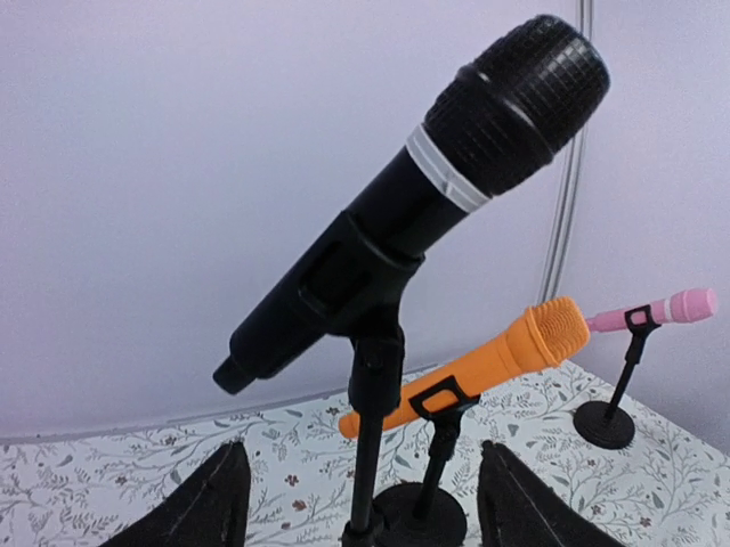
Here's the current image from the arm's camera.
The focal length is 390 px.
fingertips to the black microphone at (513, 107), forward component along the gripper's pointing direction only?
a) 0.9 inches
b) 2.0 inches
c) 0.4 inches
Answer: b
teleop check: sideways distance from claw to the black microphone?
a) 1.7 inches left
b) 1.7 inches right
Answer: b
